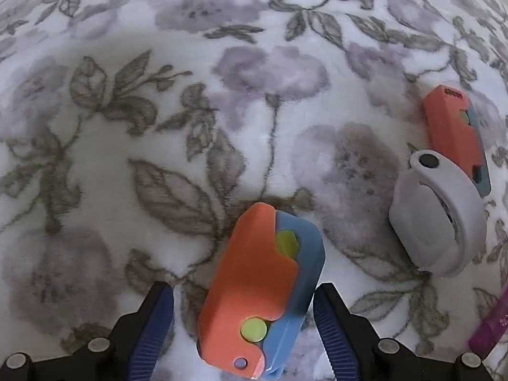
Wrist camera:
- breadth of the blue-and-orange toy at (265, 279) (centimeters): 4.0
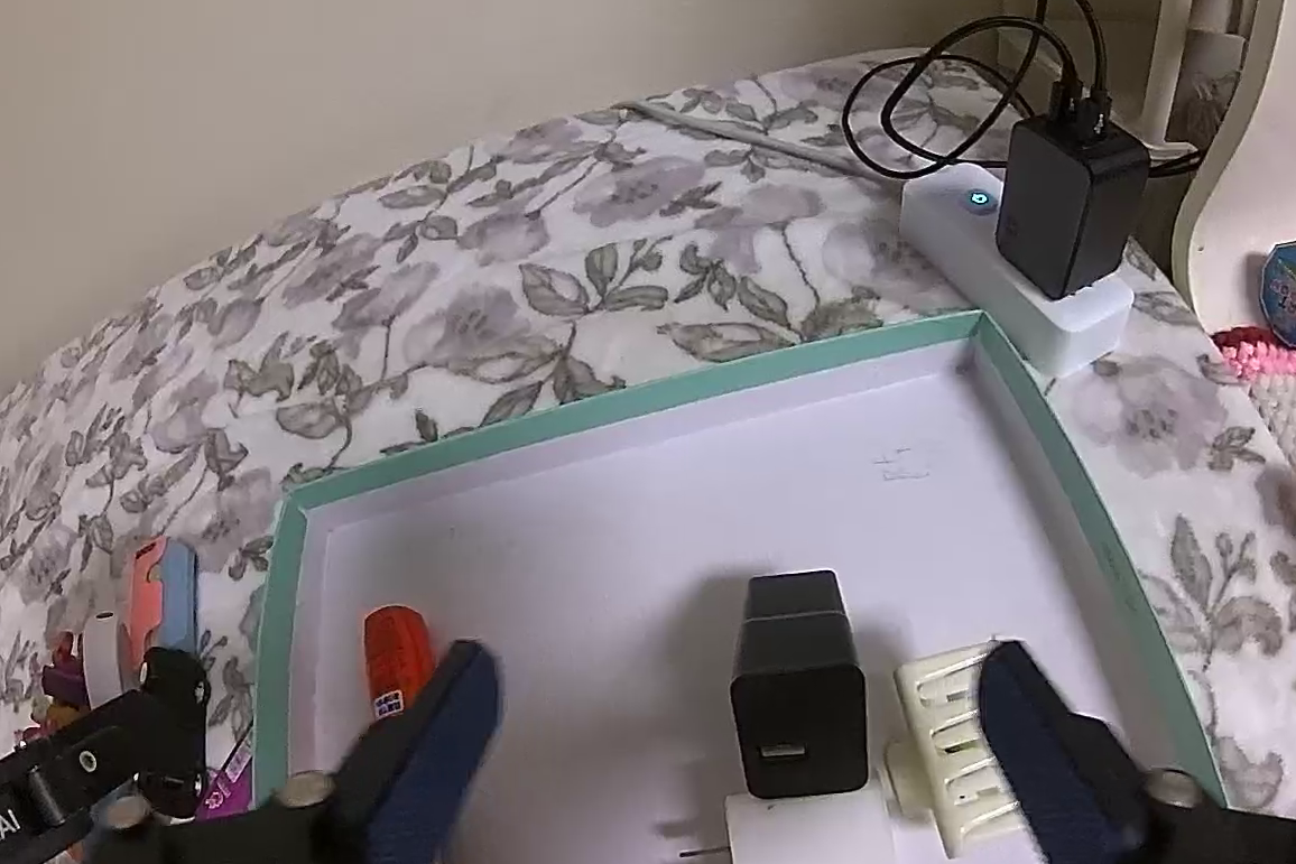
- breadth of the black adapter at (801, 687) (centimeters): 3.1
